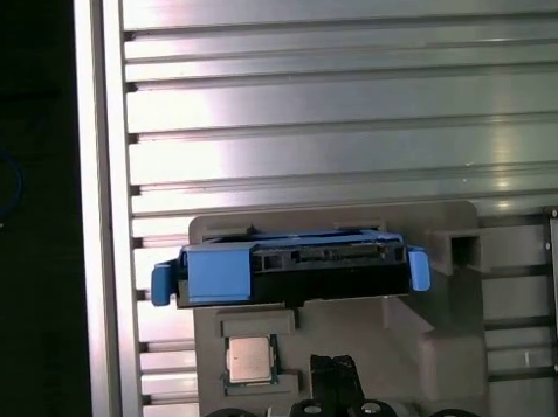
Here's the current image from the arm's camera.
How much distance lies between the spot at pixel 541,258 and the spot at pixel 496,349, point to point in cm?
7.8
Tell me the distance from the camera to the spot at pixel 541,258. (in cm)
34.6
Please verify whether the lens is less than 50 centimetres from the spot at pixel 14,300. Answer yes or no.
no
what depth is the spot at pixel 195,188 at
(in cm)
35.6
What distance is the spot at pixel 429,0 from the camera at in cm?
34.5
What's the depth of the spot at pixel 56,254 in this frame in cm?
117.8
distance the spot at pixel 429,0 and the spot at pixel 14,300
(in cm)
120.6
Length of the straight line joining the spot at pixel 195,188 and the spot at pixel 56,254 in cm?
96.4
